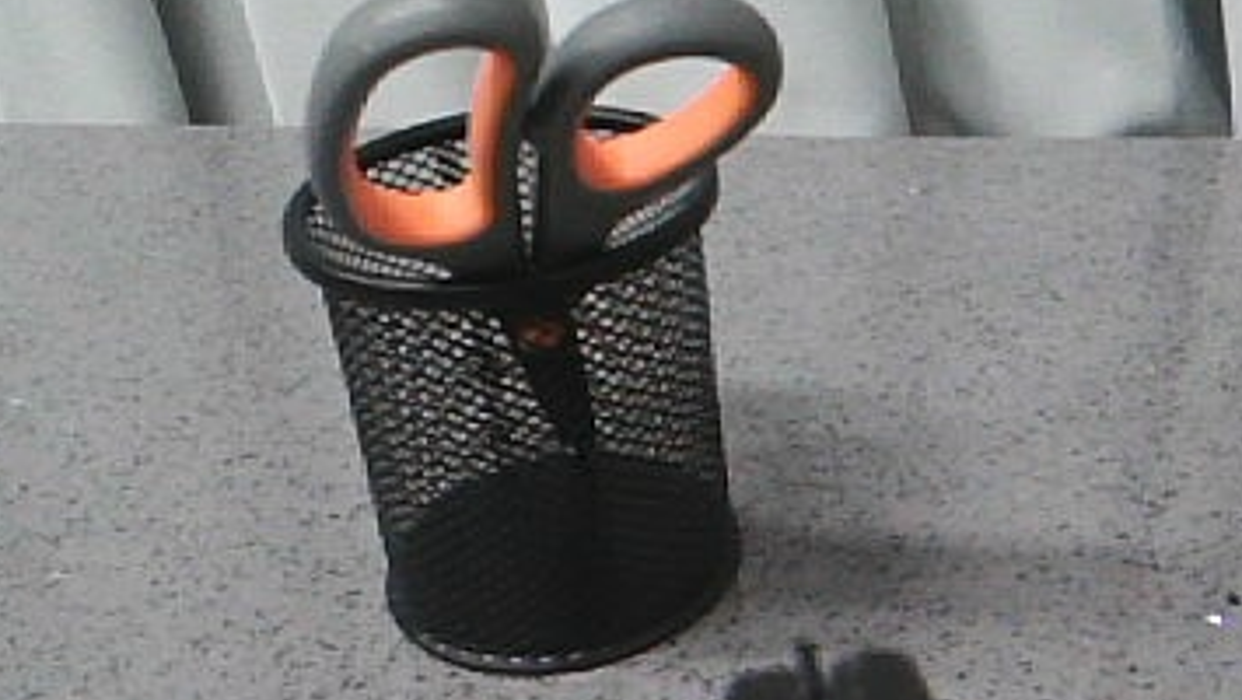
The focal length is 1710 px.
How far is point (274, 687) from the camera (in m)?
0.364
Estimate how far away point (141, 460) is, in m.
0.438
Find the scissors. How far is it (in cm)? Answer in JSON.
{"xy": [470, 225], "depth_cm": 31.1}
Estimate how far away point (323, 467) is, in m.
0.435
